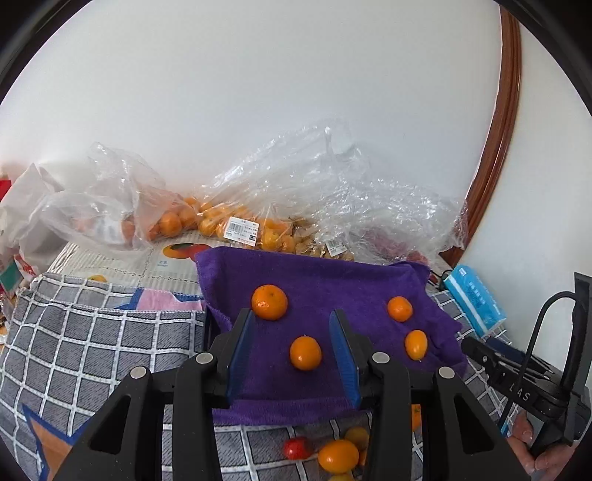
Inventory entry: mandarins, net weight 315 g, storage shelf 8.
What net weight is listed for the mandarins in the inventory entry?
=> The listed net weight is 315 g.
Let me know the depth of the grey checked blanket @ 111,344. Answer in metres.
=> approx. 0.165m
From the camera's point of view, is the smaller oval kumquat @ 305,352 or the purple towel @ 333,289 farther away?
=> the purple towel
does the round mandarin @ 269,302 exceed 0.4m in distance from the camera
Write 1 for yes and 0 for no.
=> 0
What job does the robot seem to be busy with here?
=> Sorting or picking up small fruit
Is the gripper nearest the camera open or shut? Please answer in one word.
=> Open
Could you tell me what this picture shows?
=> Dark gripper fingers reach toward orange fruits on a purple cloth, with a grey checked cloth around it and clear plastic bags of fruit behind.
